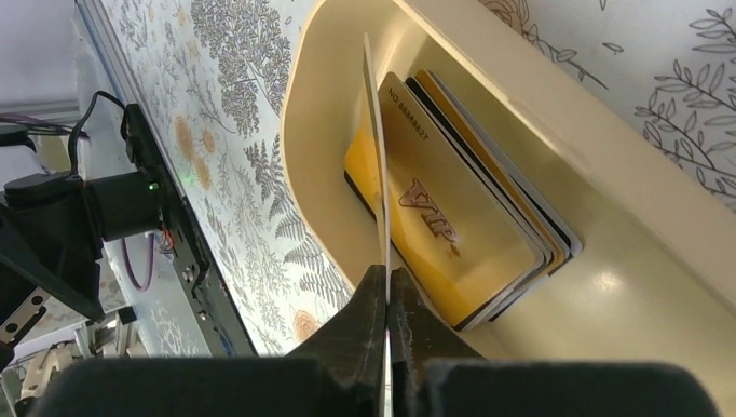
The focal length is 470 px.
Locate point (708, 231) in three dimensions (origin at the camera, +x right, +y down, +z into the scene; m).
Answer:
(0.075, 0.005, 0.098)

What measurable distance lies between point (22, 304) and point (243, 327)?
173mm

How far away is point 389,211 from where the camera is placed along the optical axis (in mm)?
177

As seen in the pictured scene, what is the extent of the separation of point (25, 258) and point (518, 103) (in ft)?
0.901

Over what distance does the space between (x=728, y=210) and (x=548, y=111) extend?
5.3 centimetres

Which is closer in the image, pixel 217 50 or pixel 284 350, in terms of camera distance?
pixel 217 50

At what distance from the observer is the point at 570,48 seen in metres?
0.136

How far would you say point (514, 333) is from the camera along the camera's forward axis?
175 millimetres

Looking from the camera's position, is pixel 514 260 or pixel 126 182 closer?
pixel 514 260

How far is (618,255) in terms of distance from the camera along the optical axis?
13.6 centimetres

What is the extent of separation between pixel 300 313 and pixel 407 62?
0.205 metres

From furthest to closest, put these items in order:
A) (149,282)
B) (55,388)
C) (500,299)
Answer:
1. (149,282)
2. (500,299)
3. (55,388)

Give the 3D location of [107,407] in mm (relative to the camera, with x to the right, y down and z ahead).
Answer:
(-17, 13, 32)

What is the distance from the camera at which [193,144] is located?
0.405 meters

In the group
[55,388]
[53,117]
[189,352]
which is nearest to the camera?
[55,388]

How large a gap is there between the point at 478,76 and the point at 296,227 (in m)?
0.207

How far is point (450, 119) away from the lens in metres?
0.163

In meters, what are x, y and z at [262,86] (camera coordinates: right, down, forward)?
(-0.063, -0.073, 0.286)

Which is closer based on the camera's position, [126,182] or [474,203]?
[474,203]

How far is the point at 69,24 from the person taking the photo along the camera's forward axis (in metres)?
0.621

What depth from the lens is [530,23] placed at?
14.4 cm

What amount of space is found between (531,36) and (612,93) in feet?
0.105

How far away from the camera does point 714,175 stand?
115 millimetres
